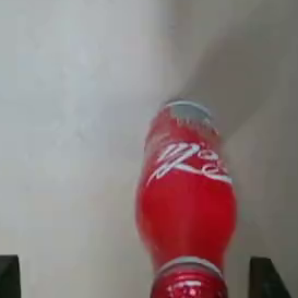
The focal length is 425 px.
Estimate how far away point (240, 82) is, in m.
0.302
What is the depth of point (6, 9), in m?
0.293
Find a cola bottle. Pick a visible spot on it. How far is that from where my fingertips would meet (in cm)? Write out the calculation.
Where the fingertips would meet: at (136, 266), depth ~ 15.6 cm
Cola bottle: at (184, 190), depth ~ 19.8 cm
Ahead = object depth - fingertip depth = 19.8 - 15.6 = 4.2 cm
Right of the fingertips ~ 2.0 cm
Down from the fingertips ~ -2.2 cm
Straight-line distance = sqrt(ahead**2 + right**2 + down**2) = sqrt(4.2**2 + 2.0**2 + (-2.2)**2) = 5.1 cm
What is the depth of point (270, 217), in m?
0.338
